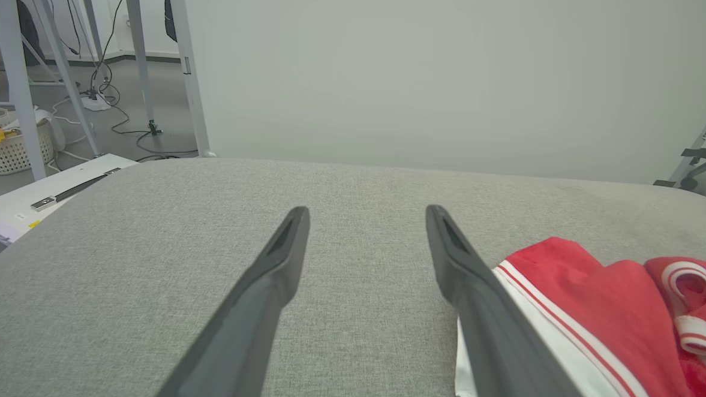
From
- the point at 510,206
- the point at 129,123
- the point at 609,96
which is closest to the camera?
the point at 510,206

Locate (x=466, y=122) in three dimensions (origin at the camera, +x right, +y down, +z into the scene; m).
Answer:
(0.249, -0.167, 0.636)

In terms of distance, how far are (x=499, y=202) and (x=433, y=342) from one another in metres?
0.24

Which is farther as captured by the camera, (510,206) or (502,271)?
(510,206)

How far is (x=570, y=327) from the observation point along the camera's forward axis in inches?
7.92

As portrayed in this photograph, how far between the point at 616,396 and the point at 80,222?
0.46 m

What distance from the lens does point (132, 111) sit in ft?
4.58

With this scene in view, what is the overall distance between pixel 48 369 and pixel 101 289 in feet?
0.20

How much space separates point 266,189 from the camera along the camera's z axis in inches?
14.00

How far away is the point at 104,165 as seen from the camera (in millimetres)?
704

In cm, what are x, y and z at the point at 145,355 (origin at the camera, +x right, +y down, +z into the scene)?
(-13.1, 9.9, 18.0)

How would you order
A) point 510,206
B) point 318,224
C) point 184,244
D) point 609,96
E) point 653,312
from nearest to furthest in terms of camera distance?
point 653,312
point 184,244
point 318,224
point 510,206
point 609,96

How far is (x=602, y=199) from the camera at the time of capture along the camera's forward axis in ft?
1.34

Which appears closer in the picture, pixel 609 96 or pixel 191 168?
pixel 191 168

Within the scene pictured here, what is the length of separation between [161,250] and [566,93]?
76.3cm

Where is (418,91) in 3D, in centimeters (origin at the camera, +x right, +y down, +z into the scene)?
(13.7, -22.2, 60.2)

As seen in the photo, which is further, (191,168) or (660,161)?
(660,161)

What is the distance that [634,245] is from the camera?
31.6cm

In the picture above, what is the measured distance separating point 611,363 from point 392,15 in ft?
1.89

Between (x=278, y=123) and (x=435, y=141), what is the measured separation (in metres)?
0.35

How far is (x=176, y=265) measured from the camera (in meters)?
0.24

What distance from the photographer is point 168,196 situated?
330 mm

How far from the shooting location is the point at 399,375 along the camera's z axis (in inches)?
7.24
